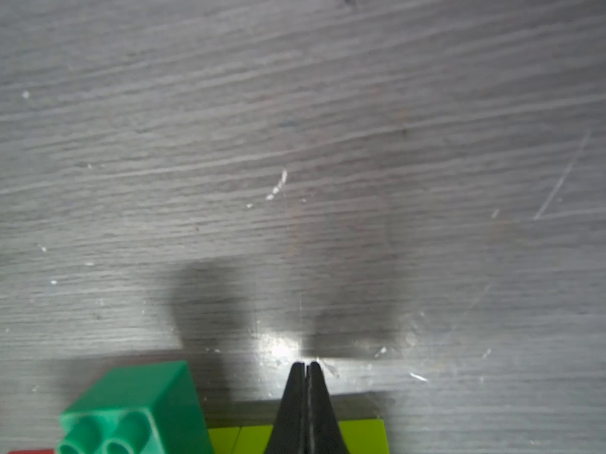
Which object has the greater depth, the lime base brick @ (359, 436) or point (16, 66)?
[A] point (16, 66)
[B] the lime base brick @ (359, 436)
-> A
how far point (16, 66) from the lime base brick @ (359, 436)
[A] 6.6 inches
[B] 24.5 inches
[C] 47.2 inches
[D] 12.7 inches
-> A
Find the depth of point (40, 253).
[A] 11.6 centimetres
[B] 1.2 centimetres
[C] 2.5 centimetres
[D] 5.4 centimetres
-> A
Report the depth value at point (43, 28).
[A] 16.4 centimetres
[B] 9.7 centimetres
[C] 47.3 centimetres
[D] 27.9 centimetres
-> B
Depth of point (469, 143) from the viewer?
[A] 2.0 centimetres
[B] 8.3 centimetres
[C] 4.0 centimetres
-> B
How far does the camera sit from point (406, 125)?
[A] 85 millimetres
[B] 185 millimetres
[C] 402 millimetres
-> A
